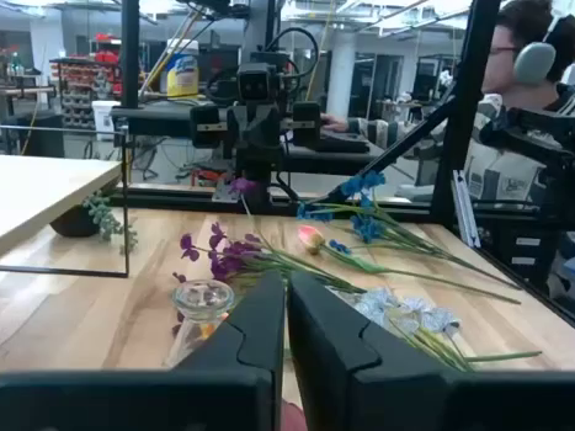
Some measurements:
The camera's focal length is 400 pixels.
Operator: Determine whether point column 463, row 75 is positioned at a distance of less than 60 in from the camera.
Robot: yes
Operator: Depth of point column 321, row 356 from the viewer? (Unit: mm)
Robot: about 73 mm
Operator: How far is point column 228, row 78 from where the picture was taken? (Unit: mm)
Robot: about 647 mm
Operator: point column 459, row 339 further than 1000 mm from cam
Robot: no
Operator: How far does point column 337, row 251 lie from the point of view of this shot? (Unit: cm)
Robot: about 59.3 cm
